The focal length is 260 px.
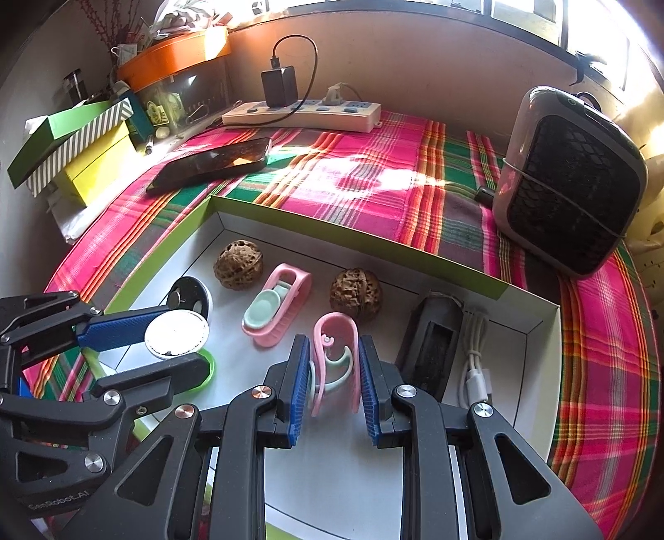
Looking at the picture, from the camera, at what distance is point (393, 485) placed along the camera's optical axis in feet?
0.29

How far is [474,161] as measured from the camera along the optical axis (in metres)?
0.25

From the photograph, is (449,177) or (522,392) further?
(449,177)

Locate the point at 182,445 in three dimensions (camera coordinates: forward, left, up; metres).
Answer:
(0.050, 0.040, -0.045)

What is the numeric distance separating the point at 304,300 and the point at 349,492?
0.351 feet

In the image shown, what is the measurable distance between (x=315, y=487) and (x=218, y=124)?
20.39 inches

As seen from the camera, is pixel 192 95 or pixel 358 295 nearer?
pixel 358 295

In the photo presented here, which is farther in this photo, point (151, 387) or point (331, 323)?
point (331, 323)

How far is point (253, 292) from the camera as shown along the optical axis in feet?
0.51

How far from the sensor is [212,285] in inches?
6.28

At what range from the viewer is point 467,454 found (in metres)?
0.06

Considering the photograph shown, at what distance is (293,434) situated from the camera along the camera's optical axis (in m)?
0.07

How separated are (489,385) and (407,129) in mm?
333

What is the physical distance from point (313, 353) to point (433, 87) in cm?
44.3

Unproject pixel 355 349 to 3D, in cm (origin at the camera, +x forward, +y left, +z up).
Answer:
(11.1, -1.1, -3.2)

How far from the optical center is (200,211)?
0.16 meters

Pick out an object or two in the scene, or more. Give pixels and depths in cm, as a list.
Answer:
- pink clip [338, 357]: 11.7 cm

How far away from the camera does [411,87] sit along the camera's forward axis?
1.080ft
